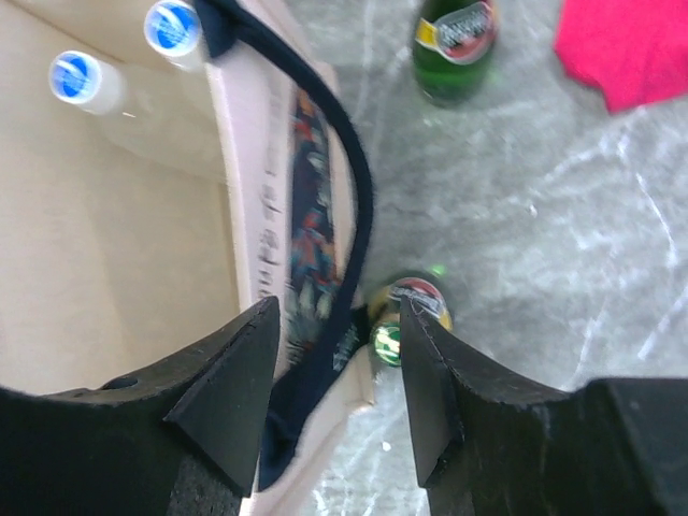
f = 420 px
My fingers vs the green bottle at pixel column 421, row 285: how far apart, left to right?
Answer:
0.053 metres right
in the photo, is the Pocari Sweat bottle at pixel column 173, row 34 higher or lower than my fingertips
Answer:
higher
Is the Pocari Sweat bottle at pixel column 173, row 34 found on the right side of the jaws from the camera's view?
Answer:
no
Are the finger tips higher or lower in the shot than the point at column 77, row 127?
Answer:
lower
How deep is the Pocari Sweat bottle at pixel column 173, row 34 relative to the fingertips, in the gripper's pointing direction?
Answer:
0.152 metres
